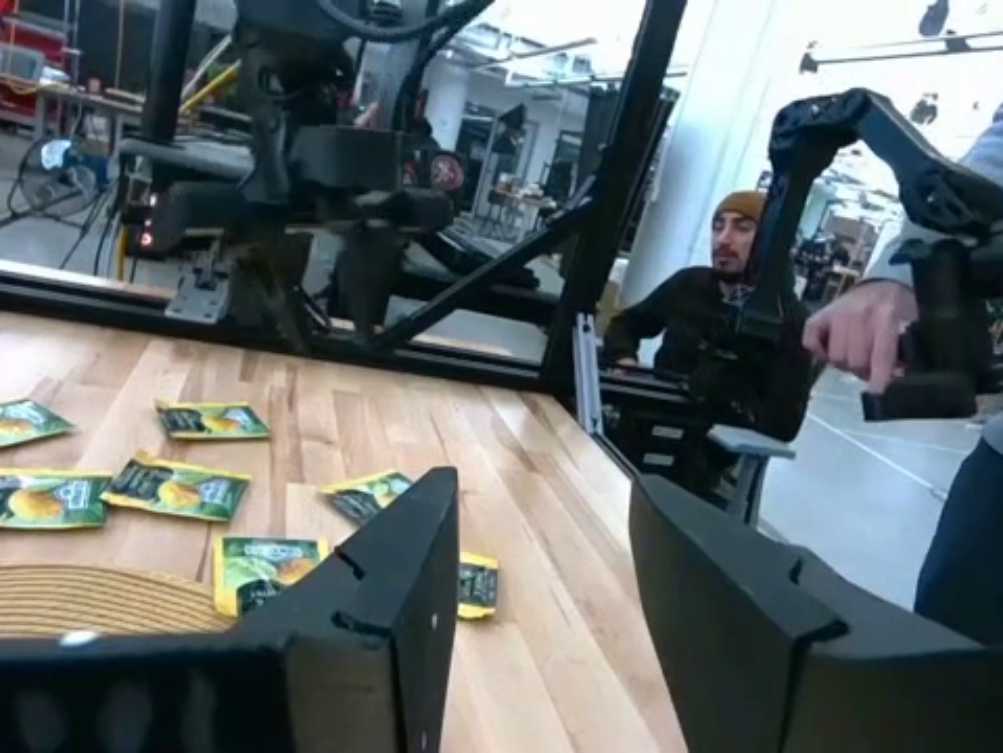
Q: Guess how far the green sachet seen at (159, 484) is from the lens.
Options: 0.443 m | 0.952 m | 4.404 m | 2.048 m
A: 0.443 m
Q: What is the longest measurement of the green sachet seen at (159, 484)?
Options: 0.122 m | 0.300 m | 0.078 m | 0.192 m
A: 0.078 m
